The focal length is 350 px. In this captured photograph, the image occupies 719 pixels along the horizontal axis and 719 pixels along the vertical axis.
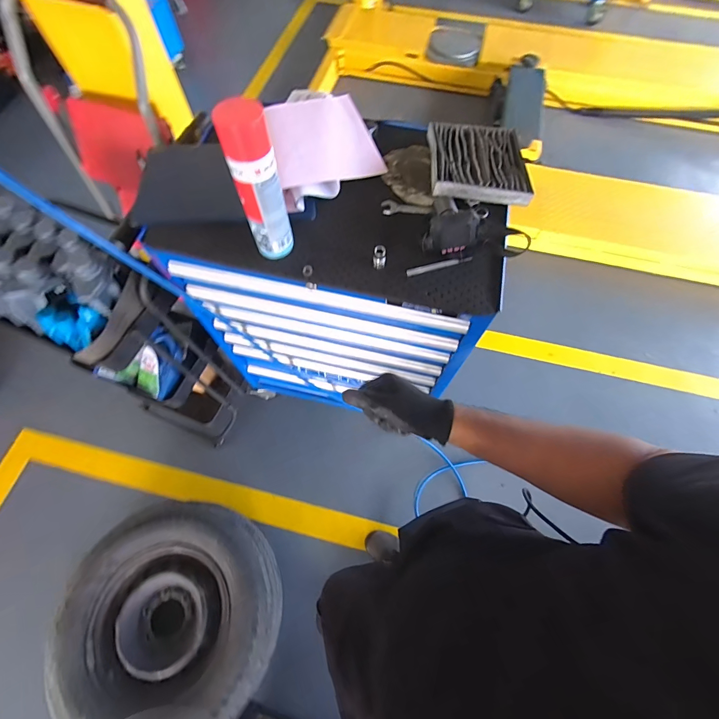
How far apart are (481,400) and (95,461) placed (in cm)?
190.4

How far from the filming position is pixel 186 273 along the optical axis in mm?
749

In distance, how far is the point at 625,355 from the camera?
6.414ft

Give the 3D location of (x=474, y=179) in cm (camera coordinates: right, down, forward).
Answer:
(22.5, -35.3, 68.1)

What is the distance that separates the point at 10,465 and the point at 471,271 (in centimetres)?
197.2

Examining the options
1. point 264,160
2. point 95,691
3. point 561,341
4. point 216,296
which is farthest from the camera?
point 561,341

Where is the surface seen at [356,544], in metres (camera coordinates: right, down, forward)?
(-0.013, 0.693, 1.305)

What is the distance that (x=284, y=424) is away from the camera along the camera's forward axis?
4.982 ft

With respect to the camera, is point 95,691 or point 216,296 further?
point 95,691

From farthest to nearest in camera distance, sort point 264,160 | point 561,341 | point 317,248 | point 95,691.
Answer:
point 561,341
point 95,691
point 317,248
point 264,160

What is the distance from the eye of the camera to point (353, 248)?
67.0 cm

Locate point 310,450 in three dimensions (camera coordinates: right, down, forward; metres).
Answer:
(-0.213, 0.395, 1.506)

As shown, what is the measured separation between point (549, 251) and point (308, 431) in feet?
5.500

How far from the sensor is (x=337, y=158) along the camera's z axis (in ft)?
2.396

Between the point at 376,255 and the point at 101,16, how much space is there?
107.9 centimetres

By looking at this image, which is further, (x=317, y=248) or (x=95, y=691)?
(x=95, y=691)

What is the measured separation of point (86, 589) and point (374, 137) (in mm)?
1544

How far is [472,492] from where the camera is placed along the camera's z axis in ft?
4.453

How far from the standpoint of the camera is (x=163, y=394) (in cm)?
106.5

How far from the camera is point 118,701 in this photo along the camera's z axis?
39.82 inches

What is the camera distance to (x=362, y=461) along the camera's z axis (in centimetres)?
144.5

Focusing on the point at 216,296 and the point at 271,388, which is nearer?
the point at 216,296

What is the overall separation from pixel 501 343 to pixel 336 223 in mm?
1294
